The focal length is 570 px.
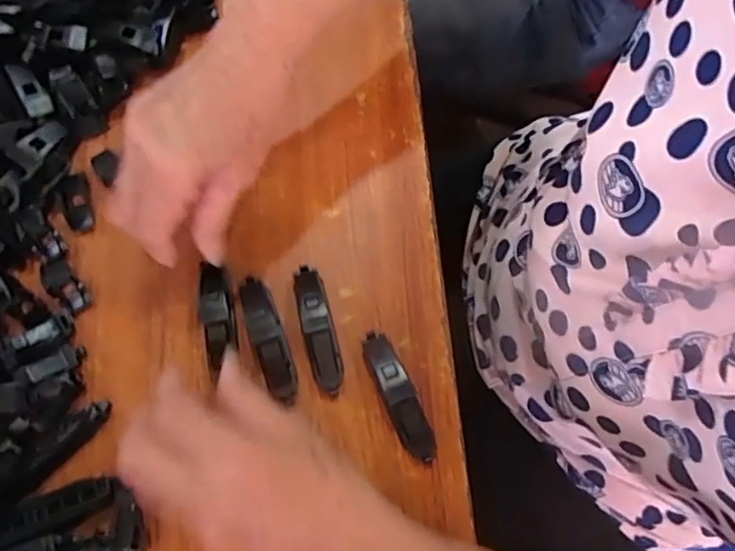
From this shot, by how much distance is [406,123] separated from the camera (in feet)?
1.322

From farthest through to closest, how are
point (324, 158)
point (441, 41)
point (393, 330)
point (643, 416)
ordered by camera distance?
point (441, 41) > point (324, 158) > point (393, 330) > point (643, 416)

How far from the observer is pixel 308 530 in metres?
0.277

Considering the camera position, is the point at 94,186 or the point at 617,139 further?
the point at 94,186

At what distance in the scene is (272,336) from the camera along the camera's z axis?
337 millimetres

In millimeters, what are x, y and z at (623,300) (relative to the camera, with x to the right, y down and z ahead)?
(123, 12, 272)

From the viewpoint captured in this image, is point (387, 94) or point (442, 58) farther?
point (442, 58)

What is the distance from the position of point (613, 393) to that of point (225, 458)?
0.684 feet

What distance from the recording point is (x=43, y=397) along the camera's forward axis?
0.325 meters

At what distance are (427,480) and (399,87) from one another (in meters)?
0.267

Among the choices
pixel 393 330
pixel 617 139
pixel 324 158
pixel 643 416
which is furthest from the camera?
pixel 324 158

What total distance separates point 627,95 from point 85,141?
339 millimetres

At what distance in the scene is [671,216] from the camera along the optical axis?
0.234 metres

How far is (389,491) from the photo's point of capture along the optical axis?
33.4 cm

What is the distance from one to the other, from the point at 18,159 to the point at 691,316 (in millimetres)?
397

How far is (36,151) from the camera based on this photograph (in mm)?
375

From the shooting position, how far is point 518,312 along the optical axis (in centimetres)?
39.1

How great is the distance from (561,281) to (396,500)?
0.160 m

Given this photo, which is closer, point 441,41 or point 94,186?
point 94,186

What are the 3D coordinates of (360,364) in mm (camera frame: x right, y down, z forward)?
(-4, 55, 354)

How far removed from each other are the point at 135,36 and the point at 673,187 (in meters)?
0.353

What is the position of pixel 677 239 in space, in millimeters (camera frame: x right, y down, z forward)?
(126, -15, 230)

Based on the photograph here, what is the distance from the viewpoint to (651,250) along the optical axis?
0.248 m
